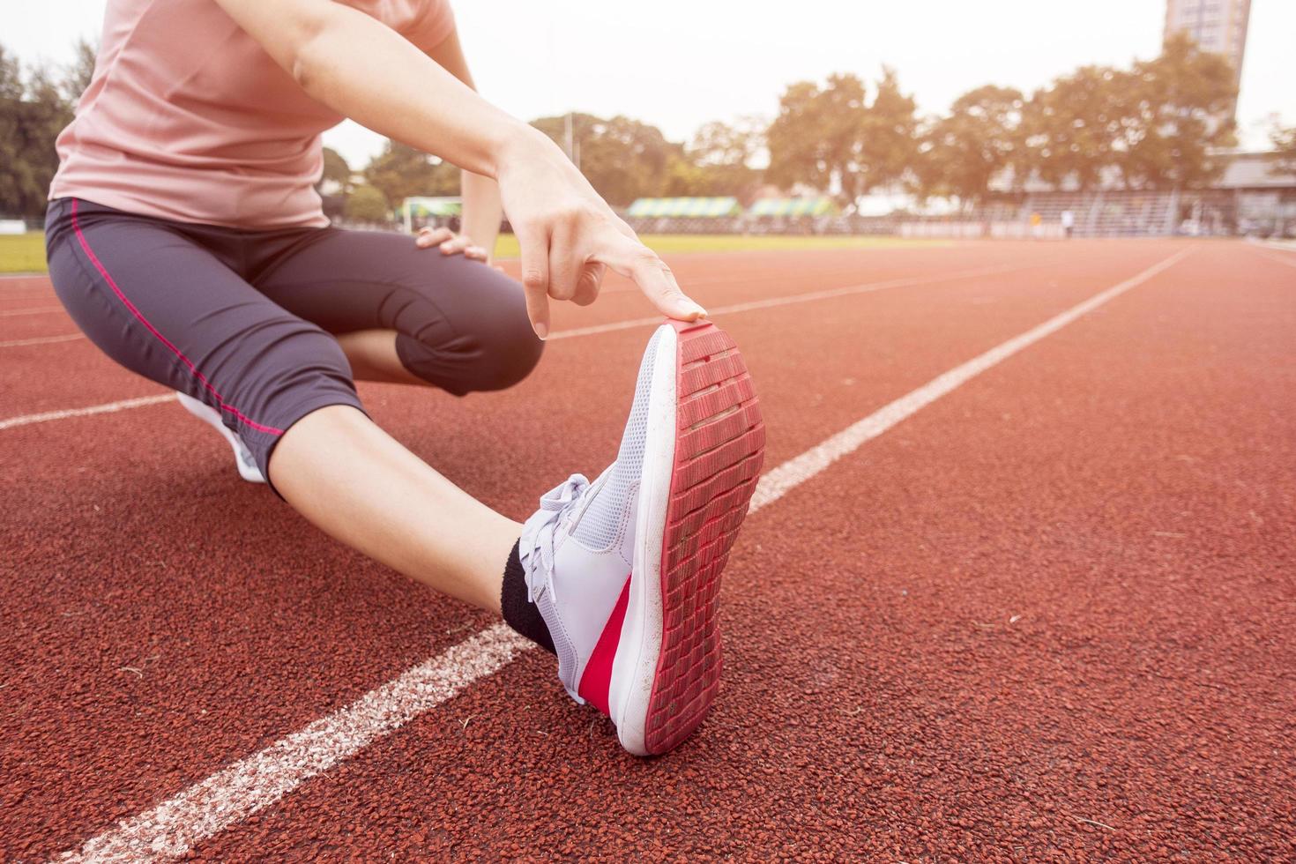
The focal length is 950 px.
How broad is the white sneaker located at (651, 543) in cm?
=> 11.4 cm
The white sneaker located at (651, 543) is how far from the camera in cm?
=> 52.6 cm
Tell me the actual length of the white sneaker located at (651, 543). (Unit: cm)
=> 25.2 cm
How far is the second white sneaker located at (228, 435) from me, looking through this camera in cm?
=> 110.5 cm
